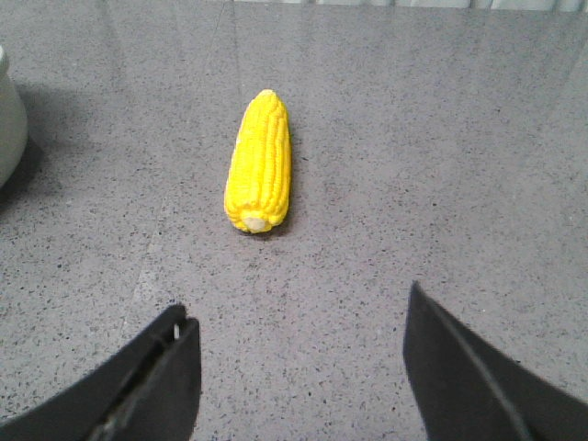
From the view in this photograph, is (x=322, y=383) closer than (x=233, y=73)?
Yes

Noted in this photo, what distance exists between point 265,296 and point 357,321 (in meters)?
0.07

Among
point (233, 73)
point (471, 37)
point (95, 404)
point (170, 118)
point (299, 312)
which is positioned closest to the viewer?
point (95, 404)

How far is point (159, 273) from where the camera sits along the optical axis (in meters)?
0.34

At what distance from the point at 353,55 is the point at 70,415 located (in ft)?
1.89

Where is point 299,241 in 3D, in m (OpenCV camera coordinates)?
(0.007, 0.026, 0.370)

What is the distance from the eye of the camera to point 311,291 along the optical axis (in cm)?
33.5

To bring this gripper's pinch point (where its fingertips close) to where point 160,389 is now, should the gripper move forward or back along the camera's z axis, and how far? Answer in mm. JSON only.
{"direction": "back", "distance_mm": 28}

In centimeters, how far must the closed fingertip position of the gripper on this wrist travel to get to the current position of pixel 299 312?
21.1

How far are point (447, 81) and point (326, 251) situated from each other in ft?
1.00

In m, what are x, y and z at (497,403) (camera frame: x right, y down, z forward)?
(0.031, 0.029, 0.069)

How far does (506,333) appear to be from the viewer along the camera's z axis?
1.038 feet

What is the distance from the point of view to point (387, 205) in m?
0.40

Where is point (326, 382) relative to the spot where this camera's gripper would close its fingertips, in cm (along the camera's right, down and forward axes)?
(2.0, 7.8, 17.3)

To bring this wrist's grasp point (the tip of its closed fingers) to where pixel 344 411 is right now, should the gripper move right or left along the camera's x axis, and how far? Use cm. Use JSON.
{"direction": "right", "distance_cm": 3.0}

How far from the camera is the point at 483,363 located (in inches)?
3.17

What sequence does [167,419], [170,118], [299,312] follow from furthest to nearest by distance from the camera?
[170,118]
[299,312]
[167,419]

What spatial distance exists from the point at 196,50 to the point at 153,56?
5.3 centimetres

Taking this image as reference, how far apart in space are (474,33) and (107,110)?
493 millimetres

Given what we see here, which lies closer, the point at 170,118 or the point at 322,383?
the point at 322,383

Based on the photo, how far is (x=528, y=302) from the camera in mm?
334

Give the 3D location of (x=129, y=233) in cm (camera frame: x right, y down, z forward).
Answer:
(-13.2, 2.0, 37.1)

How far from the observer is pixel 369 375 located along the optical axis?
294 mm

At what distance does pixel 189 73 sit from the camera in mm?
544

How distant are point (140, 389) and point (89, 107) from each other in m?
0.47

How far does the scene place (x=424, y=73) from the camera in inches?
21.94

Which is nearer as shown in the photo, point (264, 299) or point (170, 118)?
point (264, 299)
